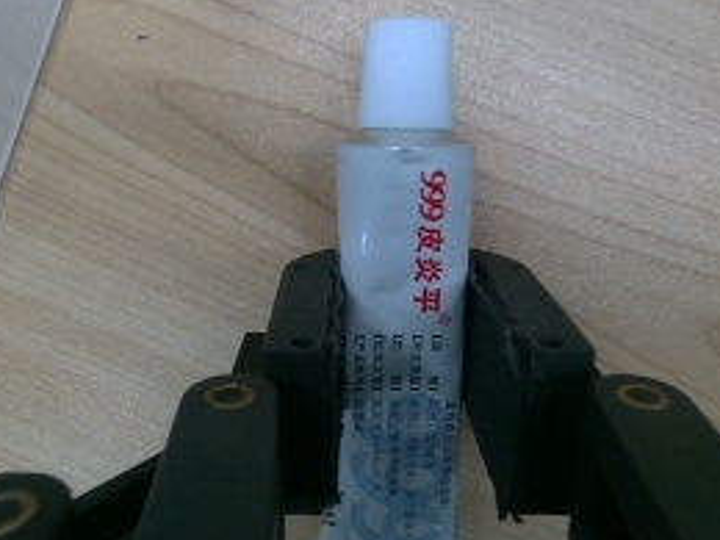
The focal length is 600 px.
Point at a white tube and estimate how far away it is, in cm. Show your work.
Location: (405, 162)
Edge pixels: (346, 303), (465, 307)
Size in the image = sqrt((465 - 346)^2 + (307 - 303)^2) = 119 px
Real size: about 1.6 cm
Depth = focal length * real size / size in the image = 600 * 1.6 / 119 = 8.1 cm
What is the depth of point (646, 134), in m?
0.104
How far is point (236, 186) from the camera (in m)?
0.109
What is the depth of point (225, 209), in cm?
11.0
